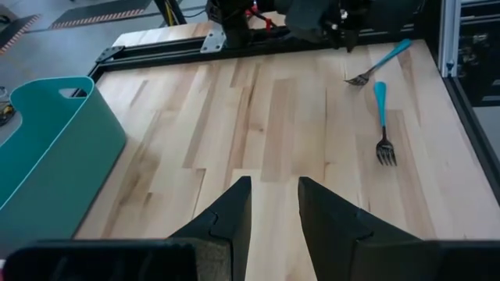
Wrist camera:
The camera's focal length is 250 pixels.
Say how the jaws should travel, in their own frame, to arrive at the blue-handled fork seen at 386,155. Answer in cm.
Shift 17.0 centimeters right, 7.7 centimeters down and 21.7 centimeters forward.
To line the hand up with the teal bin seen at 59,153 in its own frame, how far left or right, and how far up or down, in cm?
In the gripper frame, pointing the fingers straight at the teal bin seen at 59,153 calls for a shift of 26.4 centimeters left and 7.0 centimeters down.
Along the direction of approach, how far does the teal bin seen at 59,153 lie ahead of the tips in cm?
Estimated 20.7 centimeters.
